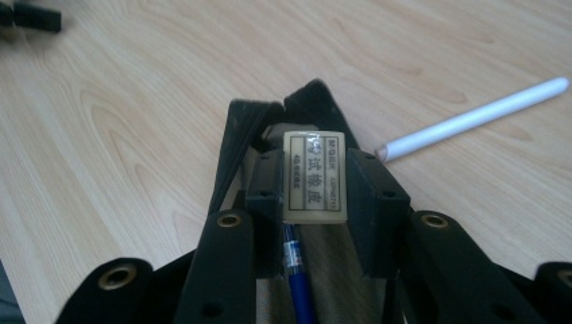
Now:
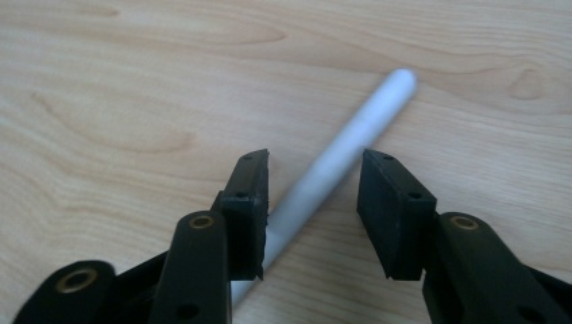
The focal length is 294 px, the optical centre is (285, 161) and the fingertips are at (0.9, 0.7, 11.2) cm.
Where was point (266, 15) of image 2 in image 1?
[486, 27]
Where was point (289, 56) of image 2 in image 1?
[492, 52]
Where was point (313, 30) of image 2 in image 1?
[512, 45]
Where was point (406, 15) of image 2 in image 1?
out of view
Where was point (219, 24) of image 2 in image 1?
[455, 22]
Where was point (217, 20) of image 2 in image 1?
[455, 20]
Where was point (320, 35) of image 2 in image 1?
[515, 49]
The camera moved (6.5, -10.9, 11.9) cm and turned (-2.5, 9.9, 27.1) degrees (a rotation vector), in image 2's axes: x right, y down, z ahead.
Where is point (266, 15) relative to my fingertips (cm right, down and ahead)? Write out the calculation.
Match in image 1: (486, 27)
Lens distortion: small
With the camera's turn undone = (486, 27) rotated by (2.5, -9.9, -27.1) degrees = (346, -40)
Parallax in x = 346 - 266 = 80 px
Pixels from centre = 346 - 285 = 61 px
Depth = (focal length * move right - pixels from centre * move ahead) / parallax = (294 * 6.5 - 61 * 11.9) / 80 = (1911 - 725.9) / 80 = 1185.1 / 80 = 14.8 cm
Right of the camera = (x - centre x) * depth / focal length = (266 - 285) * 14.8 / 294 = -1.0 cm
Down from the camera = (y - centre y) * depth / focal length = (15 - 161) * 14.8 / 294 = -7.3 cm
From the fingertips = (right, down, depth) - fingertips = (-1.0, -7.3, 14.8) - (0.9, 0.7, 11.2) = (-1.9, -8.0, 3.6) cm
Would closing now pinch that exact spot? no
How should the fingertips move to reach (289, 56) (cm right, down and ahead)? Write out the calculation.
Match in image 1: (492, 52)
Lens distortion: small
With the camera's turn undone = (492, 52) rotated by (2.5, -9.9, -27.1) degrees = (361, -20)
Parallax in y = -20 - 56 = -76 px
Pixels from centre = -20 - 161 = -181 px
Depth = (focal length * move down - pixels from centre * move ahead) / parallax = (294 * (-10.9) - (-181) * 11.9) / (-76) = (-3204.6 - (-2153.9)) / (-76) = -1050.7 / (-76) = 13.8 cm
Right of the camera = (x - centre x) * depth / focal length = (289 - 285) * 13.8 / 294 = 0.2 cm
Down from the camera = (y - centre y) * depth / focal length = (56 - 161) * 13.8 / 294 = -4.9 cm
From the fingertips = (right, down, depth) - fingertips = (0.2, -4.9, 13.8) - (0.9, 0.7, 11.2) = (-0.7, -5.6, 2.6) cm
Would closing now pinch that exact spot? no
